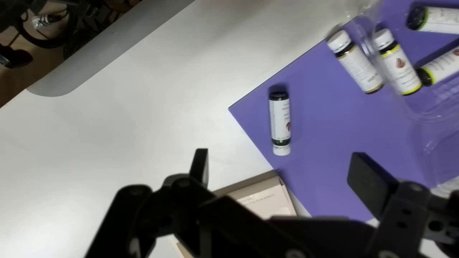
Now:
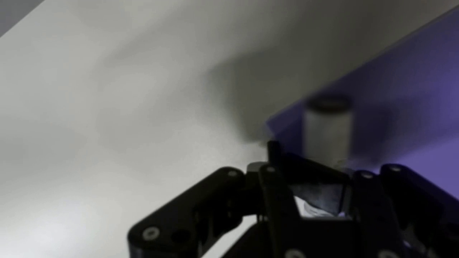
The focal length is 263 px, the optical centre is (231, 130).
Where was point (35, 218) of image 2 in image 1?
[106, 173]
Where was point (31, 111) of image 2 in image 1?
[107, 112]
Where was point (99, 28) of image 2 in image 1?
[146, 67]
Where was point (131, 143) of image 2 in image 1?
[162, 124]
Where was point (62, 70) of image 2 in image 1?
[126, 89]
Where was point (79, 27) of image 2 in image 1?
[135, 68]
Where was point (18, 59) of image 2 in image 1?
[102, 85]
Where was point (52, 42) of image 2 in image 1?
[121, 75]
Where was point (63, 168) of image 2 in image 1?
[124, 142]
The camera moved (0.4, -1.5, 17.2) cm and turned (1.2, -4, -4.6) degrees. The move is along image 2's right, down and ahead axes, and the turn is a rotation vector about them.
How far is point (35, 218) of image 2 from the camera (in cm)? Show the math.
Same point in image 1: (106, 173)
Lens distortion: small
With the camera's turn undone = (106, 173) rotated by (-1.2, 4, 4.6) degrees = (124, 168)
Parallax in x = 124 - 35 = 89 px
Pixels from centre = 124 - 231 = -107 px
Depth = (focal length * move right - pixels from centre * move ahead) / parallax = (263 * 0.4 - (-107) * 17.2) / 89 = (105.2 - (-1840.4)) / 89 = 1945.6 / 89 = 21.9 cm
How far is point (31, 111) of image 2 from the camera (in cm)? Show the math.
Same point in image 1: (107, 112)
Lens distortion: small
With the camera's turn undone = (107, 112) rotated by (-1.2, 4, 4.6) degrees = (130, 109)
Parallax in x = 130 - 31 = 99 px
Pixels from centre = 130 - 231 = -101 px
Depth = (focal length * move right - pixels from centre * move ahead) / parallax = (263 * 0.4 - (-101) * 17.2) / 99 = (105.2 - (-1737.2)) / 99 = 1842.4 / 99 = 18.6 cm
